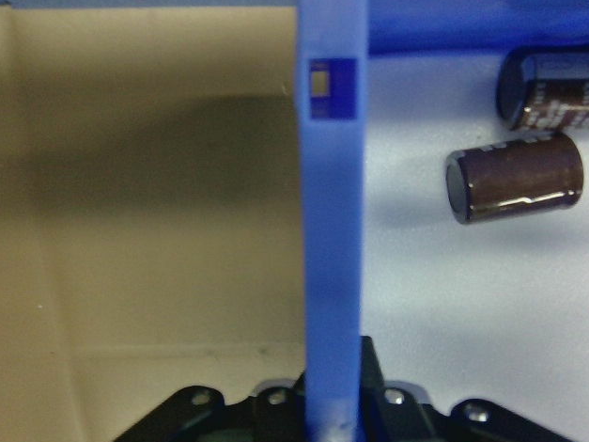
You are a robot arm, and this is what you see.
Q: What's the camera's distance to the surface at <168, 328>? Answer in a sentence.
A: Looking through the camera, the surface at <168, 328> is about 31.0 centimetres away.
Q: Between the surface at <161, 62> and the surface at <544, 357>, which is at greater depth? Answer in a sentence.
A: Comparing how far the surface at <161, 62> and the surface at <544, 357> are from the camera, the farther is the surface at <544, 357>.
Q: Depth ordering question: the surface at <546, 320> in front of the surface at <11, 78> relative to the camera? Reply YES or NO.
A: NO.
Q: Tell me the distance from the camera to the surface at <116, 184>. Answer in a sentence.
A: The z-distance from the camera to the surface at <116, 184> is 28.0 centimetres.
